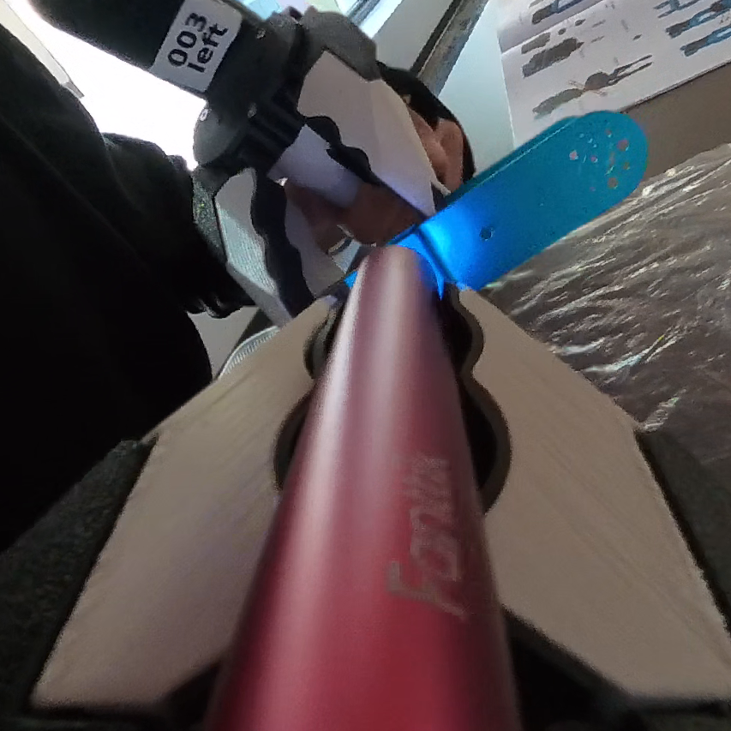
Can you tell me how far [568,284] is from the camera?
300 mm

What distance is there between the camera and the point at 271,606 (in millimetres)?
57

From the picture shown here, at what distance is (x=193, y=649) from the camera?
68 mm

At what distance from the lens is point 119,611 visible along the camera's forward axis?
72 millimetres

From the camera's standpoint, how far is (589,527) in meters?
0.08

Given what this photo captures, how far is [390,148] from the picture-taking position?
8.58 inches
